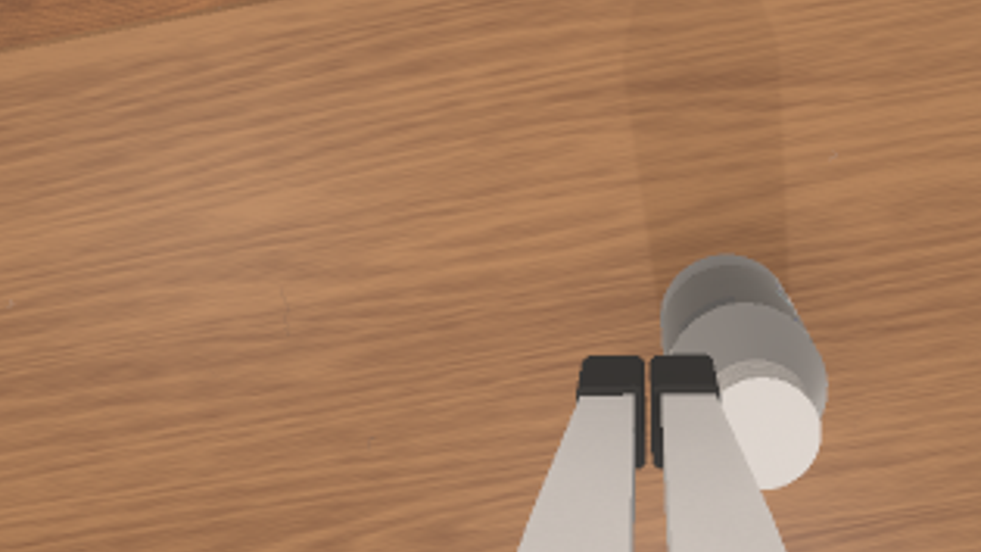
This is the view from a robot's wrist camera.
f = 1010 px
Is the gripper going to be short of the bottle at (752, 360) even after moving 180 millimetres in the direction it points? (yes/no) No.
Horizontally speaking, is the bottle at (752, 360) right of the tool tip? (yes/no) Yes.
